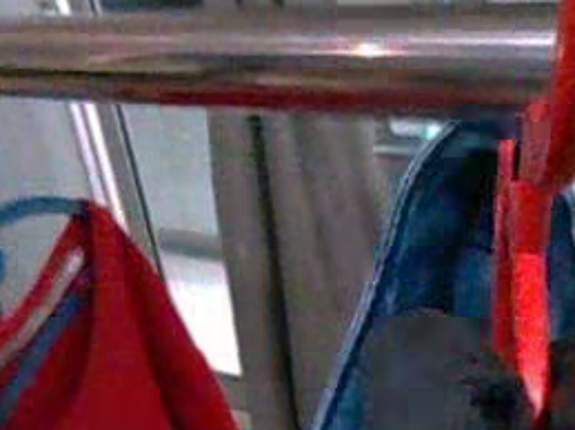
Q: Is it the spot at (43, 355) or the spot at (473, 138) that's closer to the camera? Return JSON.
A: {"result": "spot at (473, 138)"}
Q: Tell me how far into the scene the spot at (49, 353) sits, measured from the camera. I need it in centimeters. Return JSON.
A: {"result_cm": 40.0}
Q: Which is the closer of the two, the spot at (249, 287) or the spot at (505, 391)? Return JSON.
A: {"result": "spot at (505, 391)"}
Q: What's the depth of the spot at (458, 386) in this frame, in centimeters? Return JSON.
A: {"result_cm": 7.3}
